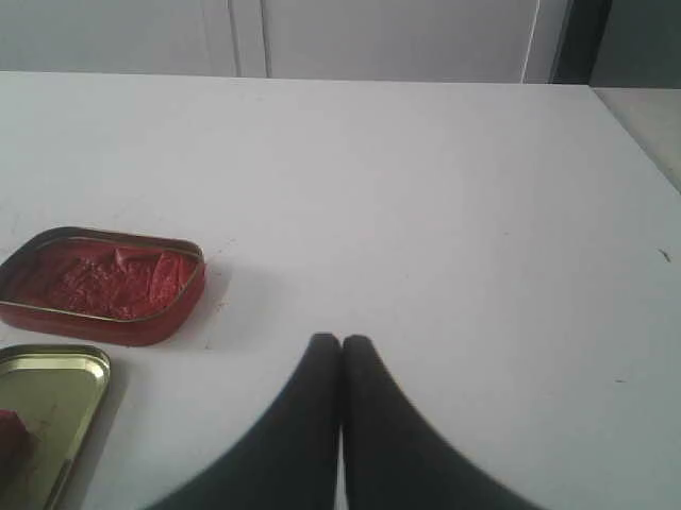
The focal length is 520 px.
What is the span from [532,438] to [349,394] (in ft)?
0.742

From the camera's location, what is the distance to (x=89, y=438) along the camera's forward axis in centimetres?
27.8

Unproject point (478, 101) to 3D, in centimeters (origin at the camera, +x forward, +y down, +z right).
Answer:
(63.6, -16.0, 16.8)

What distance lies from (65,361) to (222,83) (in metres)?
0.467

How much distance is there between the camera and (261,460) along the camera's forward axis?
0.068 meters

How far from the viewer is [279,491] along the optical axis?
60mm

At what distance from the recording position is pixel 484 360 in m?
0.319

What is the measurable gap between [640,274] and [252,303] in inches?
10.89

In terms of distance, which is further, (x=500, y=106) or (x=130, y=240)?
(x=500, y=106)

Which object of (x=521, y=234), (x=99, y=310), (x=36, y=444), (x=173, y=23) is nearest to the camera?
(x=36, y=444)

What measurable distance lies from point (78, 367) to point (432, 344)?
21.4 centimetres

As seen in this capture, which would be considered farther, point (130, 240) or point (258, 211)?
point (258, 211)

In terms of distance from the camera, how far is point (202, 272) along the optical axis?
36.9 centimetres

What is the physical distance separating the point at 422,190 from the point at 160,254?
23.2 centimetres

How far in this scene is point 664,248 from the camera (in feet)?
1.327

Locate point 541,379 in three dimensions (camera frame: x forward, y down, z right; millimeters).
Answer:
(307, 85, 117)

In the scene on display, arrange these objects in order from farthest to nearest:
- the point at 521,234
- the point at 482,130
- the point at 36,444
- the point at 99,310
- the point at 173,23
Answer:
the point at 173,23 → the point at 482,130 → the point at 521,234 → the point at 99,310 → the point at 36,444

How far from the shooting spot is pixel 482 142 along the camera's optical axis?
0.549 m

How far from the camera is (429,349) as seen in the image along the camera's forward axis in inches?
12.84

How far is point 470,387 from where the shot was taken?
30.3 centimetres

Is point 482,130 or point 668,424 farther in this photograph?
point 482,130

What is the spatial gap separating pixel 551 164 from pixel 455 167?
93mm

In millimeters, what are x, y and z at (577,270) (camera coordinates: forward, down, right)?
(384, 27, 173)
